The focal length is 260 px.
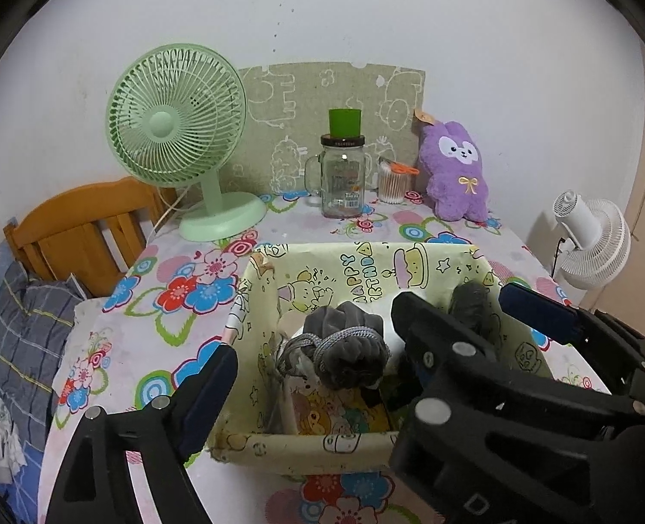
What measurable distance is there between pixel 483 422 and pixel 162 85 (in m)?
0.393

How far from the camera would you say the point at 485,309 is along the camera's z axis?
0.168 meters

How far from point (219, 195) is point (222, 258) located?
0.144 m

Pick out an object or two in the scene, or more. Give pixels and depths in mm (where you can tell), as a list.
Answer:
- silvery cuff band (346, 349)
- pale yellow cartoon-printed storage box (367, 265): 213 mm

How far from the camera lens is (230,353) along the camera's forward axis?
0.102 meters

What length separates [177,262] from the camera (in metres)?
0.369

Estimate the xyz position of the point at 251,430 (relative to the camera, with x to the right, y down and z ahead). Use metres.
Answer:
(-0.042, 0.097, 0.127)

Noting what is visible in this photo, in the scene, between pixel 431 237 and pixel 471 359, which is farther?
pixel 431 237

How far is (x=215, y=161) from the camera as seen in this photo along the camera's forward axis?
1.094 feet

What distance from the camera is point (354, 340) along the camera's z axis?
135 millimetres

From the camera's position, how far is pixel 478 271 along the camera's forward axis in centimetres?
19.4

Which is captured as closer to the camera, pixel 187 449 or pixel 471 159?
pixel 187 449

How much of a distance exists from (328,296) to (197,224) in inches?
12.25

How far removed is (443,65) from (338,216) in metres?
0.409

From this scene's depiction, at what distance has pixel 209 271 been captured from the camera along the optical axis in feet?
1.145

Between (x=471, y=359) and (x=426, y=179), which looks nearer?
(x=471, y=359)

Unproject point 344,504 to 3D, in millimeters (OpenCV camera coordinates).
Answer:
(15, 170, 127)

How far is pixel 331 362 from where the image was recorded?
0.430 feet
